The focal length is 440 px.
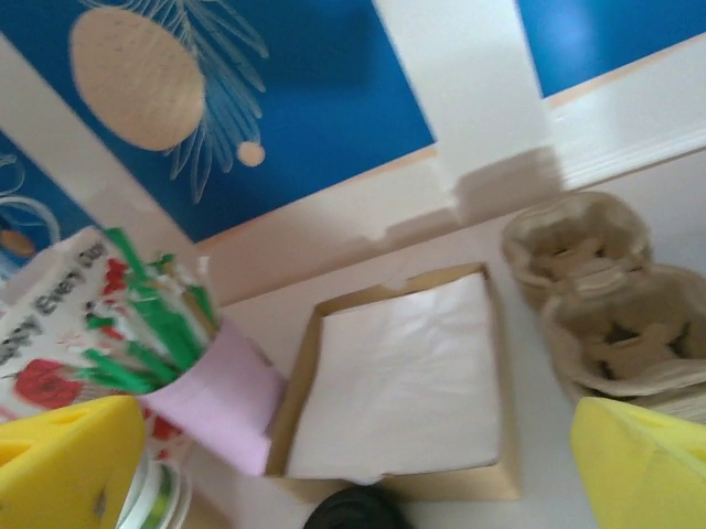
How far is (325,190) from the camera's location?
597 millimetres

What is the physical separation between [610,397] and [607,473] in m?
0.217

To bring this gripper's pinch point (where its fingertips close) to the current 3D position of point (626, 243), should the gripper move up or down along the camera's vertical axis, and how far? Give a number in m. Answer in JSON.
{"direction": "up", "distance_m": 0.051}

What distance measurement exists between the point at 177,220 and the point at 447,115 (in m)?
0.430

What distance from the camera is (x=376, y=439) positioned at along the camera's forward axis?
0.379 metres

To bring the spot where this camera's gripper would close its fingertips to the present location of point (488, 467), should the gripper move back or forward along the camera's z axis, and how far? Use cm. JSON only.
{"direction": "forward", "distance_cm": 20.3}

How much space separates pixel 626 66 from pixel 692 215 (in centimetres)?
16.7

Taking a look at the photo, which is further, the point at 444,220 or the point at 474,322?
the point at 444,220

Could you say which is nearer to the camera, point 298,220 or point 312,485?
point 312,485

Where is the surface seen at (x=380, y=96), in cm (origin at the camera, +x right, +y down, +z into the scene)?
(3.4, -19.6, 50.4)

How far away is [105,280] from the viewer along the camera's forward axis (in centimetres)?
49.4

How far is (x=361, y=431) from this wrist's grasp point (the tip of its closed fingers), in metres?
0.323

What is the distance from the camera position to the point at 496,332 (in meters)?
0.397

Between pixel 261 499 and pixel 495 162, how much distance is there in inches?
18.23

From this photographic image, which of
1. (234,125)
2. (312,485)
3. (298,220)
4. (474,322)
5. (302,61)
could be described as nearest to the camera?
(312,485)

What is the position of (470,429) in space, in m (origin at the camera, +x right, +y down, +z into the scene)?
(0.095, 0.131, 0.343)

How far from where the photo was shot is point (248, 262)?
0.707 m

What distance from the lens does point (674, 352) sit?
0.946 ft

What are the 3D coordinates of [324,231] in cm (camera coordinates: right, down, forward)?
(-3.9, -4.8, 64.4)

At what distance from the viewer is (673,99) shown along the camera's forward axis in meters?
0.459

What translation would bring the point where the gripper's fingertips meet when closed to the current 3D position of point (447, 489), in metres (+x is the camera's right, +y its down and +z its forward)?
(0.072, 0.139, 0.236)

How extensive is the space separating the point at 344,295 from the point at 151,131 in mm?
341

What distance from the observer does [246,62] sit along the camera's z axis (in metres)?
0.499

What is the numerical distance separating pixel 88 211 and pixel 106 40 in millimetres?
283

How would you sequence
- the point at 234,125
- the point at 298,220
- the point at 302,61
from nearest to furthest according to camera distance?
the point at 302,61
the point at 234,125
the point at 298,220

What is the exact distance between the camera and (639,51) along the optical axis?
0.435 metres

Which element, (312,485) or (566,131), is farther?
(566,131)
